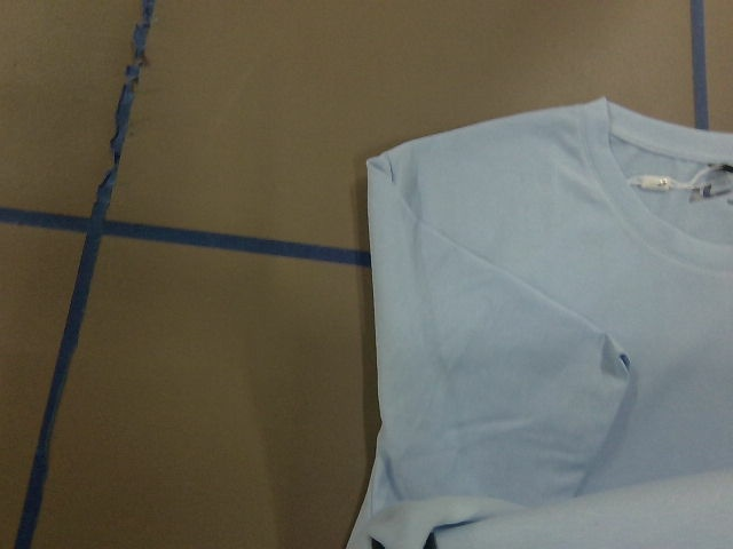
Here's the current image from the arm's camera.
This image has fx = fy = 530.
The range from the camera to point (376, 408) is 32.7 centimeters.
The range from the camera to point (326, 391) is 32.8 centimeters.
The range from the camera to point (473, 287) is 34.0 centimeters.
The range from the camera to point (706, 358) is 33.9 centimeters.
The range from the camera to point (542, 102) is 37.3 centimeters.
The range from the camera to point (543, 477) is 32.0 centimeters.
